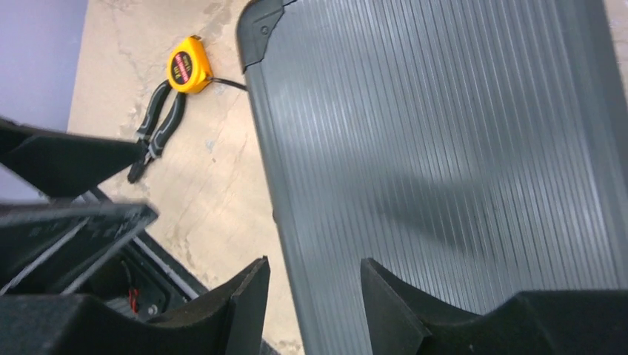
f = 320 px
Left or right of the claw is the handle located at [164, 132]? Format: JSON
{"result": "left"}
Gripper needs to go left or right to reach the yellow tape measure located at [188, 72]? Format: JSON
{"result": "left"}
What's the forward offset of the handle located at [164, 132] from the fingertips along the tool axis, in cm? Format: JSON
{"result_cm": 28.3}
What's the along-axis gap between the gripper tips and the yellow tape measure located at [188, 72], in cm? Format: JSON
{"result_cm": 29.3}
